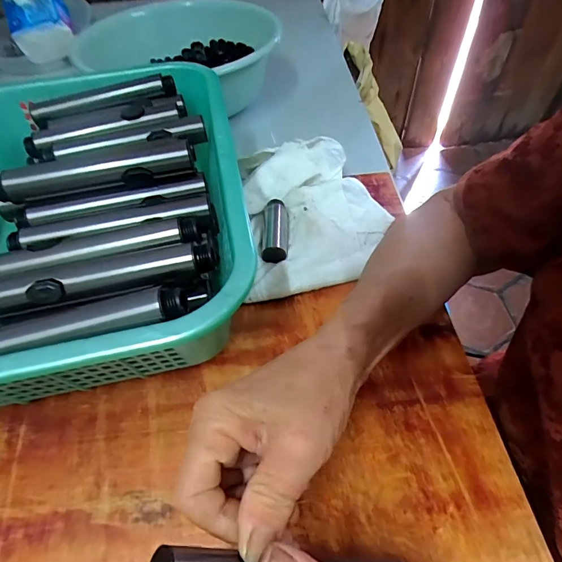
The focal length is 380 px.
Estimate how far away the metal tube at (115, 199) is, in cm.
30.0
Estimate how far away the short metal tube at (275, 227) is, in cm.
39.1
